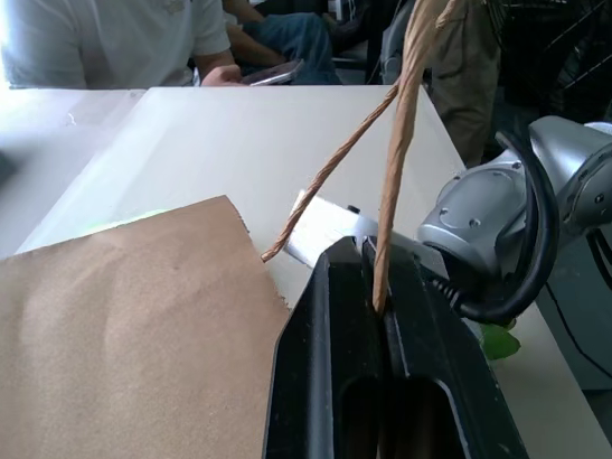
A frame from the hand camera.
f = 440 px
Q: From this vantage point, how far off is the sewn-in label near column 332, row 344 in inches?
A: No sewn-in label in view, so I can't say.
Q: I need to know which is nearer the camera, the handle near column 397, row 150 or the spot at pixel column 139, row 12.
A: The handle near column 397, row 150, by the look of it.
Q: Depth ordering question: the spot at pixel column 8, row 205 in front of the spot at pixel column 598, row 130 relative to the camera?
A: No
